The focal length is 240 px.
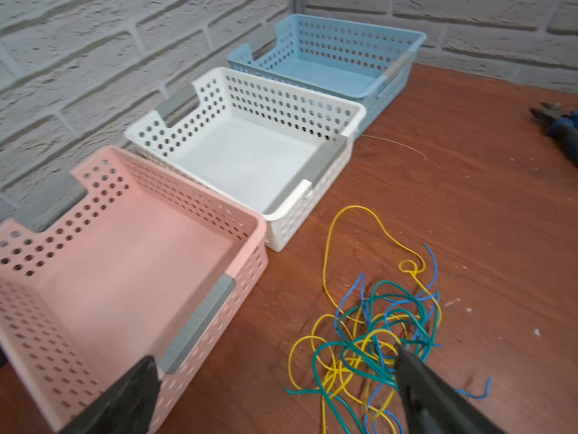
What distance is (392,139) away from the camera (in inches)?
16.04

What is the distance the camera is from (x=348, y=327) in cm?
25.6

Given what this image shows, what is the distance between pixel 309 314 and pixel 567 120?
44.2cm

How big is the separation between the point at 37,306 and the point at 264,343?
0.273 m

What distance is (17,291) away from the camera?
0.896 ft

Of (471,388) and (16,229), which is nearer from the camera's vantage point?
(471,388)

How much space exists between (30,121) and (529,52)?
0.823 meters

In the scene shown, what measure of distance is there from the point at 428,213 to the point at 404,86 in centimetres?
28.1

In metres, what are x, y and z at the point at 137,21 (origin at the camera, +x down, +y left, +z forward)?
(-0.303, 0.251, 0.399)

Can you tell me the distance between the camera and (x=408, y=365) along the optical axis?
86 millimetres

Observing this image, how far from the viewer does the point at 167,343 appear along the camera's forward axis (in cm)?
25.9

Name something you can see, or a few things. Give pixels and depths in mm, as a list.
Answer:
- pink basket [260,225]: 236 mm

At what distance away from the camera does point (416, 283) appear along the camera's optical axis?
0.276 m

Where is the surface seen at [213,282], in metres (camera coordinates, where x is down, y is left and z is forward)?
(0.075, 0.093, 0.293)

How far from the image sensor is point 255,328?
0.263 metres

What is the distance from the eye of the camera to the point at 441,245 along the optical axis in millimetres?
298

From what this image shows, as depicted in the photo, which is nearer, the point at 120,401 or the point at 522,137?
the point at 120,401

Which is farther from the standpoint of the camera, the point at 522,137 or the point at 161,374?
the point at 522,137
